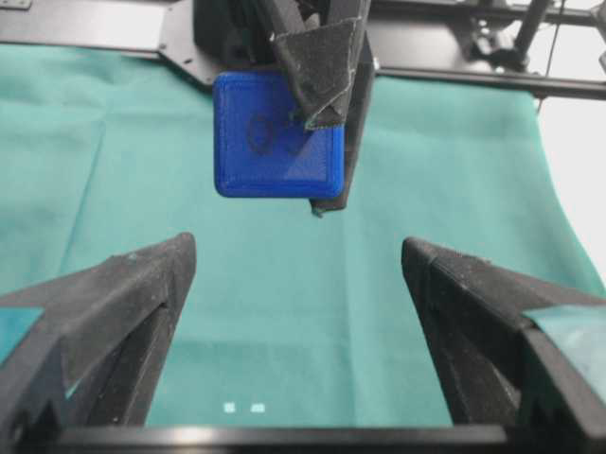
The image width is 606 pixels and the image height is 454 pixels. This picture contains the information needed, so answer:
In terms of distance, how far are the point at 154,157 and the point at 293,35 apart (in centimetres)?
44.2

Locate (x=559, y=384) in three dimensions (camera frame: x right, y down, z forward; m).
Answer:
(0.039, 0.024, 0.088)

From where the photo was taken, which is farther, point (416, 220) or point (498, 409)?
point (416, 220)

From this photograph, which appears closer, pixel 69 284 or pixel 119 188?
pixel 69 284

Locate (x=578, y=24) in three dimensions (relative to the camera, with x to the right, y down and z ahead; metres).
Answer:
(0.390, -0.274, 0.820)

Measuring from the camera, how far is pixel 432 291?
142mm

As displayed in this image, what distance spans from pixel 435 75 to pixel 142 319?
0.639 metres

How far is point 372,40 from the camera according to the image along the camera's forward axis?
29.38 inches

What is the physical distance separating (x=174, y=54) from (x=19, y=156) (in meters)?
0.198

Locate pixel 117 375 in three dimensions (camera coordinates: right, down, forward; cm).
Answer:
(-3.8, 3.3, 13.0)

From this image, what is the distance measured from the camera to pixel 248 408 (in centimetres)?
43.5

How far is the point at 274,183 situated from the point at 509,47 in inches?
26.68

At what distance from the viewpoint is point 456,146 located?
63.7 centimetres

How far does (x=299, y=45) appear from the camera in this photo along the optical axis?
0.164 meters

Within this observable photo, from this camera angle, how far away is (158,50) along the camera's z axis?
0.662m

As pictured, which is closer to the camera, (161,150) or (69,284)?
(69,284)

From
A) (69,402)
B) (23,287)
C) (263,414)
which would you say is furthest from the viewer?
(23,287)

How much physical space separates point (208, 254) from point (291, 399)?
0.146m

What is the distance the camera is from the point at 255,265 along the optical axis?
517 millimetres

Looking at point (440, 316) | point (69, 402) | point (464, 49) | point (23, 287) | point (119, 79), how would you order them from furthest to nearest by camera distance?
point (464, 49) → point (119, 79) → point (23, 287) → point (440, 316) → point (69, 402)

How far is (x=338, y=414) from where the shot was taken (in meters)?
0.439

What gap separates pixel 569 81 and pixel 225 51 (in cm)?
40.9

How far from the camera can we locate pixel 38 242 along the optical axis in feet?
1.672
